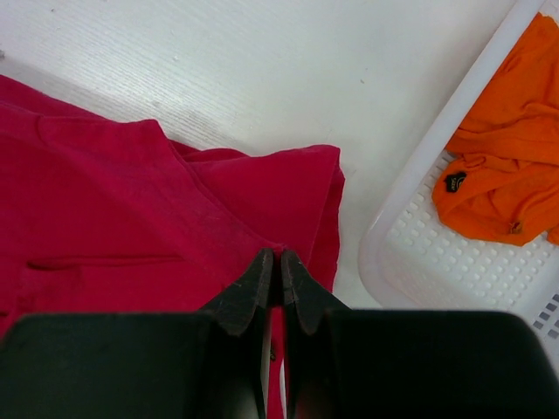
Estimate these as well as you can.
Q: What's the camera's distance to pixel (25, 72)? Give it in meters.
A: 0.257
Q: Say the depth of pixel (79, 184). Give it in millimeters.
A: 268
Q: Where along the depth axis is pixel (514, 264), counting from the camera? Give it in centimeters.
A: 32.1
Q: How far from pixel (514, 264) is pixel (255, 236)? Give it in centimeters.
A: 25.5
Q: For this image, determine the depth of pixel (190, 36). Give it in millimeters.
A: 268
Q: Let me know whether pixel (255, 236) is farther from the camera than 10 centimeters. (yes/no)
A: yes
